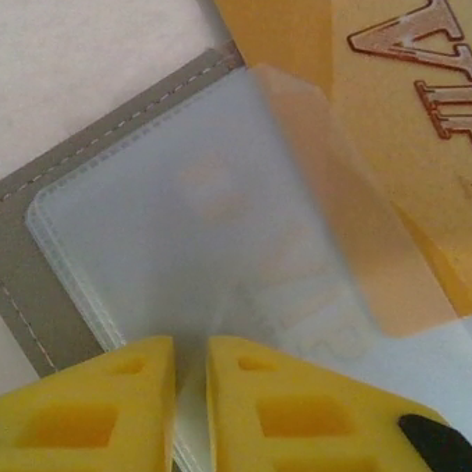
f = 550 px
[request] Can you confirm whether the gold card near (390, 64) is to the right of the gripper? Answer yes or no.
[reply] yes
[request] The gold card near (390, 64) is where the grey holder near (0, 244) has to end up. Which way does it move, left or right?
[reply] right
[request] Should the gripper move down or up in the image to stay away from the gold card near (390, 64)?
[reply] down
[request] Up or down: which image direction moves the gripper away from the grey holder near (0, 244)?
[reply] down
